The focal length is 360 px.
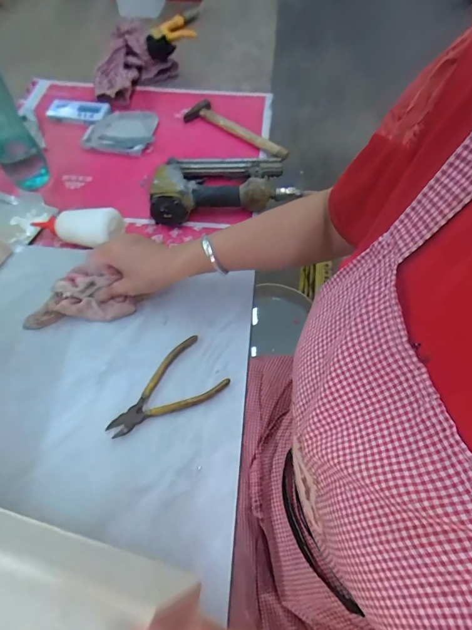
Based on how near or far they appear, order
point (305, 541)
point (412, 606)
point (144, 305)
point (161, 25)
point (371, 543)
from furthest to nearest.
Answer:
point (161, 25)
point (144, 305)
point (305, 541)
point (371, 543)
point (412, 606)

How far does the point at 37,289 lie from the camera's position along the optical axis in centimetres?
55.0

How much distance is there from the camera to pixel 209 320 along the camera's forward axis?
0.515 meters

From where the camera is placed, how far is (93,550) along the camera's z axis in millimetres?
327

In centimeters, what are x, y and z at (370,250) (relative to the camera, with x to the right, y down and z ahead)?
(9.8, -4.7, 26.4)

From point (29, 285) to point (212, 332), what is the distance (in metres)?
0.297

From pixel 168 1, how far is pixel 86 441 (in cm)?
119.2

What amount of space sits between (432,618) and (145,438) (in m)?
0.330

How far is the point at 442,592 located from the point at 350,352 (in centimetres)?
12.6

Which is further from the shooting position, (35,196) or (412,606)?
(35,196)

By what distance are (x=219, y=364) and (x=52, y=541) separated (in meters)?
0.253

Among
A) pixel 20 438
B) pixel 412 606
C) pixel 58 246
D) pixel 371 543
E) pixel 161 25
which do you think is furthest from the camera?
pixel 161 25

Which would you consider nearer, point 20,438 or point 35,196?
point 20,438

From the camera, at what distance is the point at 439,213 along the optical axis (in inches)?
8.40

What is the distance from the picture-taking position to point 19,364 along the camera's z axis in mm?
483

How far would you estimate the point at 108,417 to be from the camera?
1.438 ft

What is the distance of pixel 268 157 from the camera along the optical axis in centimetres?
70.1

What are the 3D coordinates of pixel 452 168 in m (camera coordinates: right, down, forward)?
(0.128, -0.086, 0.212)

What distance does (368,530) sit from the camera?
0.204m

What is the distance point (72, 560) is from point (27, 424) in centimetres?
18.3

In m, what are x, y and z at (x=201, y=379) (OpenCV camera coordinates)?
(-0.045, 0.085, 0.470)

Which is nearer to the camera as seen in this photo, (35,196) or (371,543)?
(371,543)

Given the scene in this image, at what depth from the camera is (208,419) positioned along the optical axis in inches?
17.63
